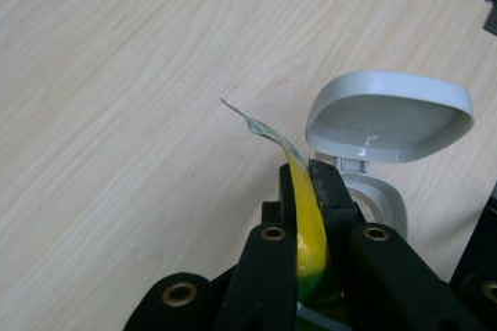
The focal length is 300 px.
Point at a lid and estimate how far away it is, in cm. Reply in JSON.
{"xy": [388, 115], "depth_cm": 15.1}
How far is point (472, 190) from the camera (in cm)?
30.8
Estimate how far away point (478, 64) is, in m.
0.344
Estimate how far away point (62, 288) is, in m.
0.251
